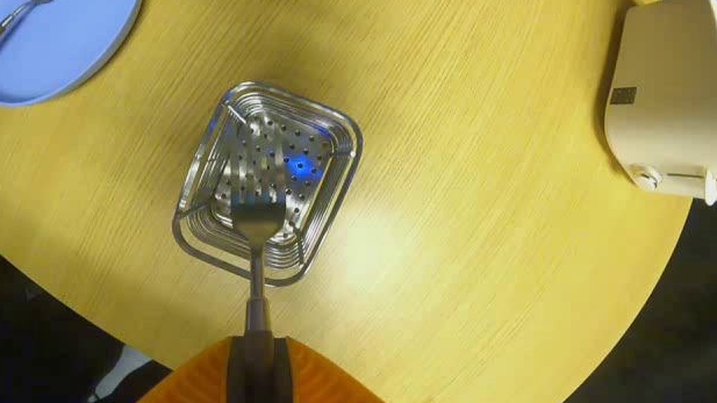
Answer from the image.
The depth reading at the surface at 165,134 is 9.7 inches.
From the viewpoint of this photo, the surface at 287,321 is 10.8 inches away.
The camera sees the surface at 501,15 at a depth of 11.4 inches.
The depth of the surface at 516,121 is 11.6 inches.
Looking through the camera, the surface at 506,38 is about 11.5 inches away.
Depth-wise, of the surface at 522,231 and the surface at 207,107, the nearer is the surface at 207,107.
